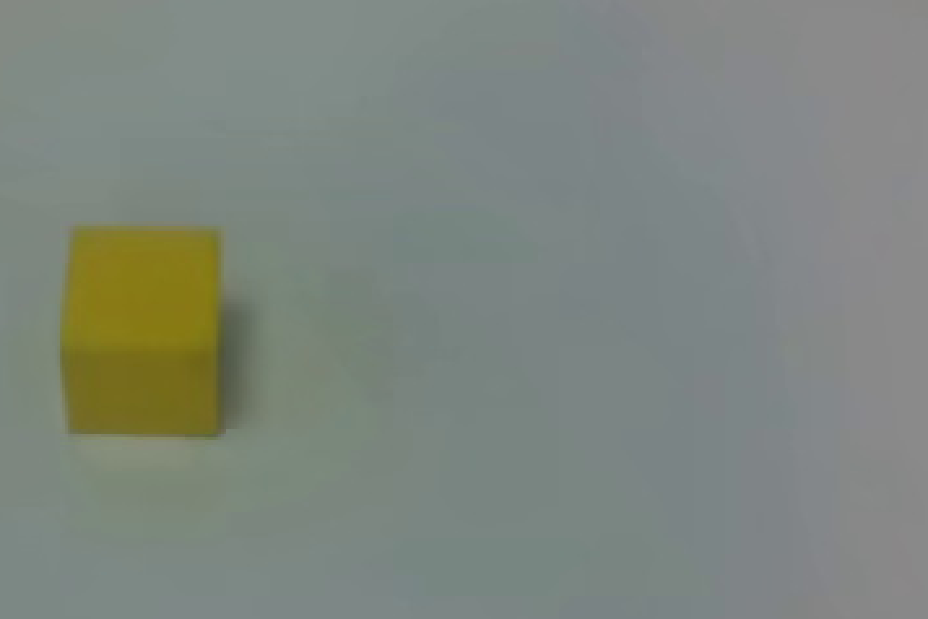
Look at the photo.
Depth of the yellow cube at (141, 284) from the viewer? The camera is 39.7 cm from the yellow cube at (141, 284).
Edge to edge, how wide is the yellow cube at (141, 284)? That'd be about 3.8 cm.
